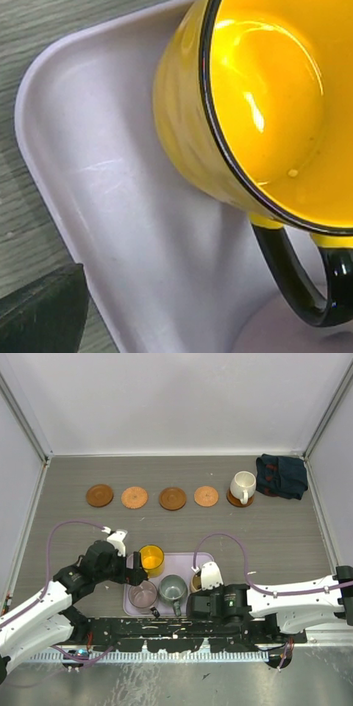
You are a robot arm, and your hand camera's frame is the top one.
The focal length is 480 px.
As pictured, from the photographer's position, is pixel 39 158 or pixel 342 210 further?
pixel 39 158

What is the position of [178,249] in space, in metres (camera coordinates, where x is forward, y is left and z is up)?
(0.205, -0.001, -0.031)

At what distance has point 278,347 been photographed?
173 mm

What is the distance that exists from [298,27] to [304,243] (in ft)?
0.308

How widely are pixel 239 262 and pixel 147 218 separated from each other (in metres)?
0.046

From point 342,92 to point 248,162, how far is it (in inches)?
1.88

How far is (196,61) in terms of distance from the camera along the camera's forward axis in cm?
11.9

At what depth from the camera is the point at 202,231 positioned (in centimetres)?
20.7

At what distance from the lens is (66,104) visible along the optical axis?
194mm

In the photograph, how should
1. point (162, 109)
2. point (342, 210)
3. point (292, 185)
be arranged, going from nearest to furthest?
point (342, 210) → point (162, 109) → point (292, 185)

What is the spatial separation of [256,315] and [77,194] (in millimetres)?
93

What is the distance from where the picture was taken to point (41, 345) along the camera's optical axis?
0.114m

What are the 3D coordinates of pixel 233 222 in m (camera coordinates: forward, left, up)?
(0.210, -0.025, -0.020)

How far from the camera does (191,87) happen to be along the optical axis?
0.125 metres

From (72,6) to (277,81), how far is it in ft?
0.283

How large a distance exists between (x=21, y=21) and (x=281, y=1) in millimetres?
97

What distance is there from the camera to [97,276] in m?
0.197

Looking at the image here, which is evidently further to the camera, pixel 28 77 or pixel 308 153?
pixel 308 153

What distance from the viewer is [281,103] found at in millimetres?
205

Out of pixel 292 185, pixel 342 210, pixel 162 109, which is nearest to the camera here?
pixel 342 210

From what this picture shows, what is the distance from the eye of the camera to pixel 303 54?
0.665ft

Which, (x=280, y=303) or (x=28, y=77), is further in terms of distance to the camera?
(x=280, y=303)

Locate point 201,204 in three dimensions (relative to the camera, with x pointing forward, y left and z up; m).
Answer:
(0.207, -0.011, -0.012)
